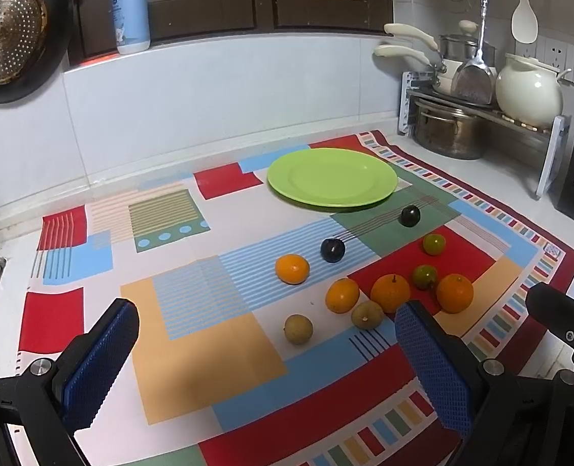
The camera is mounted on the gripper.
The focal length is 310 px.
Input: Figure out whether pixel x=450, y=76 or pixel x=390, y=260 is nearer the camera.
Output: pixel x=390, y=260
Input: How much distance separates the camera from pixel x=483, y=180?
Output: 53 cm
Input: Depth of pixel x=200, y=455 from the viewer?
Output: 18 cm
